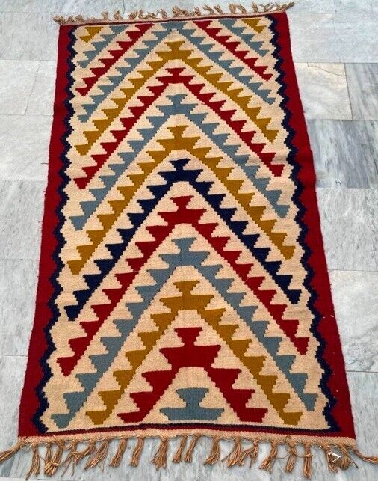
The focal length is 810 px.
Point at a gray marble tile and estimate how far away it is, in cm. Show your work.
Position in the image: (346, 229)
Endpoints: (336, 188), (355, 270)
Size in pixels = √((355 - 336)² + (270 - 188)²) = 84 px
Actual size ≈ 26.1 cm
Depth = focal length · actual size / size in pixels = 810 · 26.1 / 84 = 251.7 cm
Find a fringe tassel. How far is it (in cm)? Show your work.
Position in the image: (161, 454)
Endpoints: (157, 468), (165, 437)
Size in pixels = √((165 - 157)² + (468 - 437)²) = 32 px
Actual size ≈ 8.7 cm
Depth = focal length · actual size / size in pixels = 810 · 8.7 / 32 = 220.2 cm
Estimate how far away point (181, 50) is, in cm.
288.3
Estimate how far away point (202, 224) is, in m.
2.55
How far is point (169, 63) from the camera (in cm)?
285.6
